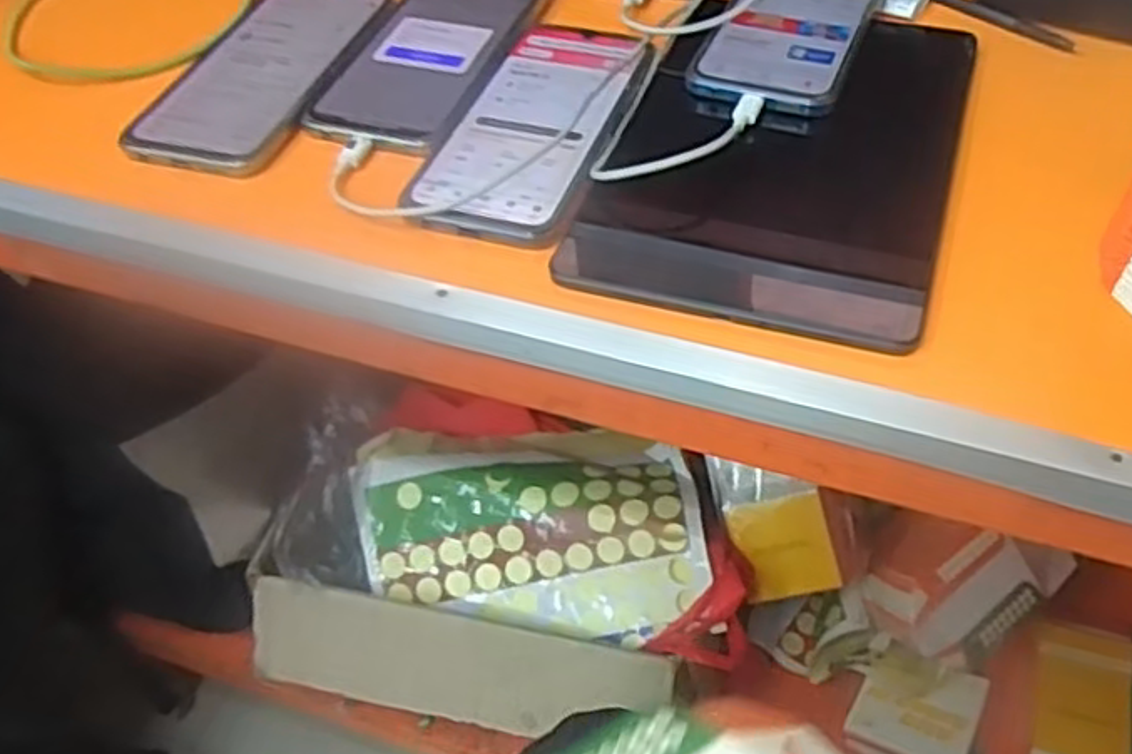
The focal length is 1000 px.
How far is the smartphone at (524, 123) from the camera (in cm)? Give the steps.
Edge pixels: (614, 35), (460, 233)
Real size parallel to the image plane ≈ 13.0 cm
Apparent size = √((614 - 460)² + (233 - 35)²) = 251 px
Distance = focal length × real size / apparent size = 1000 × 13.0 / 251 = 51.8 cm
